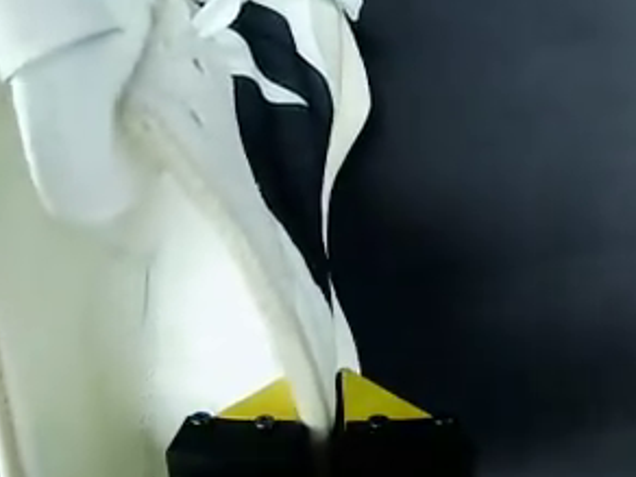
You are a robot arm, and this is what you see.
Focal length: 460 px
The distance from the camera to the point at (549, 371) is 18.6 centimeters.
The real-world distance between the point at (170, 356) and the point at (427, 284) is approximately 10.9 centimeters.
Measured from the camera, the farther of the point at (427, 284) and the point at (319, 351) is the point at (427, 284).
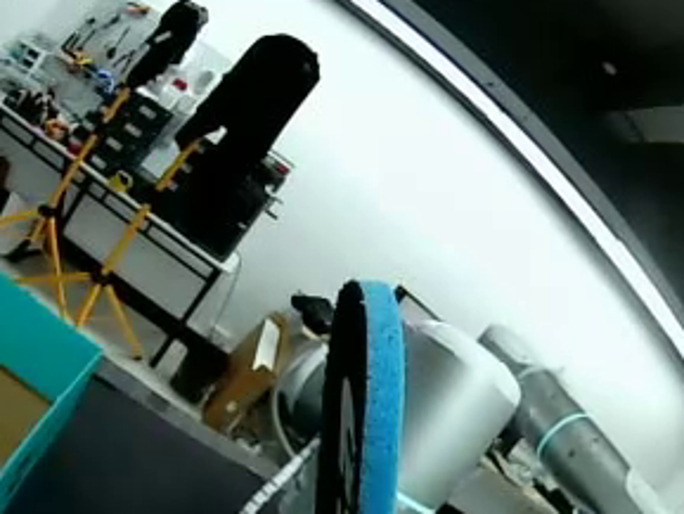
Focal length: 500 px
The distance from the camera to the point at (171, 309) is 329.4 centimeters.
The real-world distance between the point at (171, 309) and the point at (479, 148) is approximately 233.7 centimeters.
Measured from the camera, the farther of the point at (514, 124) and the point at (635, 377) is the point at (635, 377).
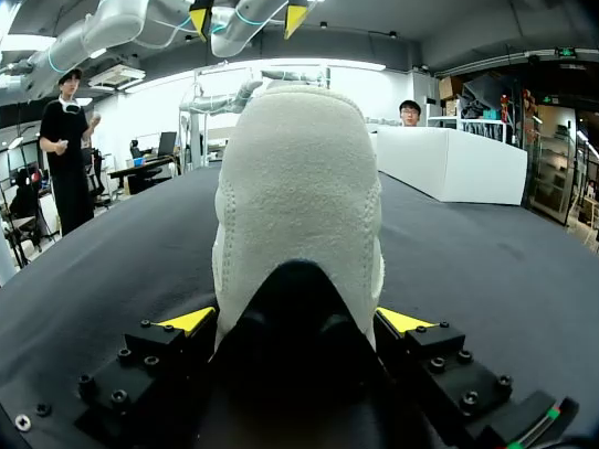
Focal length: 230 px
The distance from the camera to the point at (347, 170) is 8.3 centimeters.
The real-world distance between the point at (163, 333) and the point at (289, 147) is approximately 8.2 centimeters.
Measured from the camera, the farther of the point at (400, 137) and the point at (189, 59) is the point at (189, 59).
